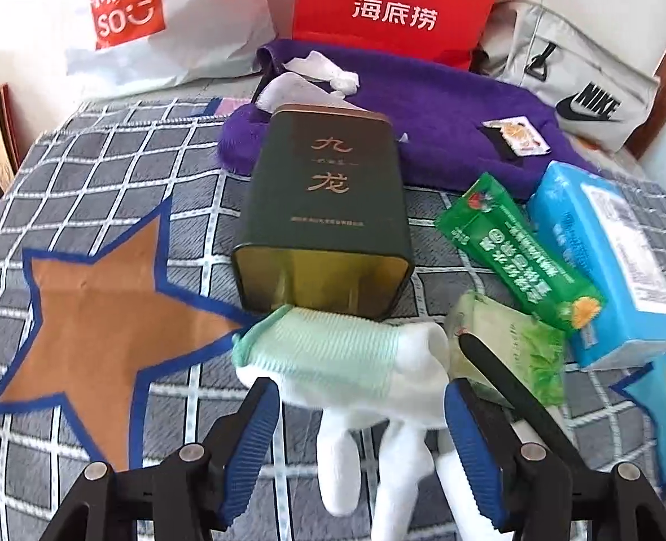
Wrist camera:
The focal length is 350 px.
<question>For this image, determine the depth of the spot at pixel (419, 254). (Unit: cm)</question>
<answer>approx. 22.4 cm</answer>
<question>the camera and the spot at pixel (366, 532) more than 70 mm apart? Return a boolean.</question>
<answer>true</answer>
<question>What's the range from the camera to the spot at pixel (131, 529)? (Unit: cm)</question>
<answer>approx. 5.4 cm</answer>
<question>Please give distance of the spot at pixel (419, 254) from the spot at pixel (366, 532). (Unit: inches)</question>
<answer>approx. 6.7 in</answer>
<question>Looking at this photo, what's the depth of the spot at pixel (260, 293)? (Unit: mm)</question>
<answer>approx. 168 mm</answer>
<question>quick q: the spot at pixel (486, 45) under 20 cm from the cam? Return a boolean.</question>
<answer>false</answer>
